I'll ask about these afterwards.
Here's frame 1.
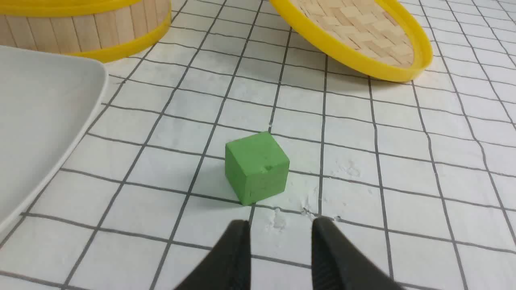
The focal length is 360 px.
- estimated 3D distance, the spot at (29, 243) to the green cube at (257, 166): 14.6 centimeters
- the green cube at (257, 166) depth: 24.2 centimeters
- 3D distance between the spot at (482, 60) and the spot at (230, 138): 34.9 centimeters
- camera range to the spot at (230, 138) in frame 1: 30.8 centimeters
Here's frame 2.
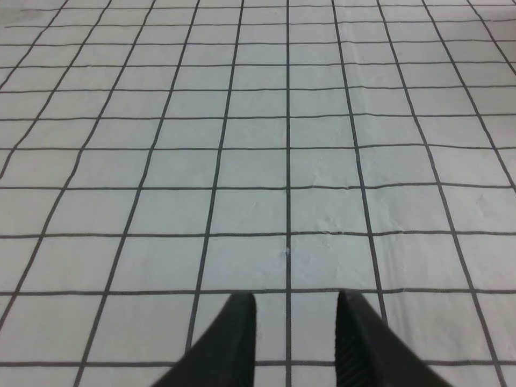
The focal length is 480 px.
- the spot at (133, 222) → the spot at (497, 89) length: 29.7 centimeters
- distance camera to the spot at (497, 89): 38.1 centimeters
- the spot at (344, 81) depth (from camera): 39.6 centimeters
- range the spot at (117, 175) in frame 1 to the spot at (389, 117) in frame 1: 24.7 centimeters
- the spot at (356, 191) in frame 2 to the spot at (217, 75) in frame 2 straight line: 17.5 centimeters
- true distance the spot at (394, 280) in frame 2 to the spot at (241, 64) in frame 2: 24.7 centimeters
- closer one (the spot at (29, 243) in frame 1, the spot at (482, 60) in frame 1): the spot at (29, 243) in frame 1
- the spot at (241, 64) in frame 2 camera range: 42.0 centimeters
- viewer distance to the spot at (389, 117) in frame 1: 35.2 centimeters
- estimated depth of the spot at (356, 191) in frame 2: 29.8 centimeters
